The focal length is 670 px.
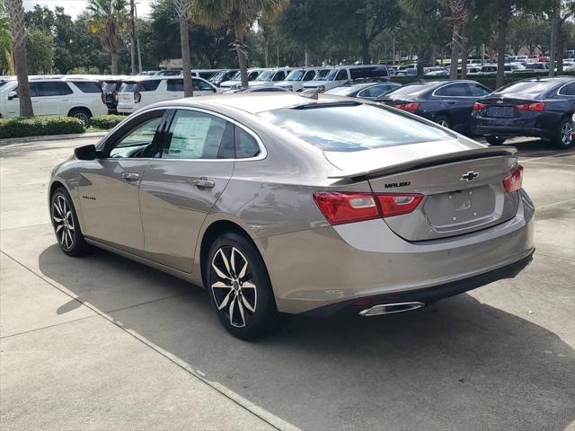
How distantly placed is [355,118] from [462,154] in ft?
3.40

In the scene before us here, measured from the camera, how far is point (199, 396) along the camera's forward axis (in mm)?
3693

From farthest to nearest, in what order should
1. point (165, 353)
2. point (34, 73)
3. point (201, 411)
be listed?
point (34, 73) > point (165, 353) > point (201, 411)

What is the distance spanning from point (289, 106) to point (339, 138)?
2.16 feet

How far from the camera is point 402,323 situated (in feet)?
15.3

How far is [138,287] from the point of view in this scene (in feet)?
18.4

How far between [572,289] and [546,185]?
15.7 ft

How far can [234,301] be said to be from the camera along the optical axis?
436 cm

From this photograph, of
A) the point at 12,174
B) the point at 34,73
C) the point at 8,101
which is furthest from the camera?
the point at 34,73

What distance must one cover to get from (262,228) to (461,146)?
1.43 meters

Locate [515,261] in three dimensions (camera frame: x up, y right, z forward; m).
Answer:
(-0.29, 1.42, 4.20)

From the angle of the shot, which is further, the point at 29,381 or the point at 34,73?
the point at 34,73

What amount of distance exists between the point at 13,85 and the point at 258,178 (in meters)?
21.1

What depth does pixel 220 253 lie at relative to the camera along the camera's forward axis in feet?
14.4

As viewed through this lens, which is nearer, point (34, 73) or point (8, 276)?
point (8, 276)

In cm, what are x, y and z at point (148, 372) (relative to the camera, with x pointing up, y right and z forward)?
(-93, -83, 401)

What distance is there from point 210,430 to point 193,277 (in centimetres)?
160

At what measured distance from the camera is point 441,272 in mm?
3795

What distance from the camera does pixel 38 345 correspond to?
4.48 metres

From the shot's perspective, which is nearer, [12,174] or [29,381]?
[29,381]

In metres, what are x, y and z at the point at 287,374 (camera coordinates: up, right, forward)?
(-0.93, 0.00, 3.91)

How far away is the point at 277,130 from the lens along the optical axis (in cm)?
432

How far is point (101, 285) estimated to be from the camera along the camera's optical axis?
5.66m
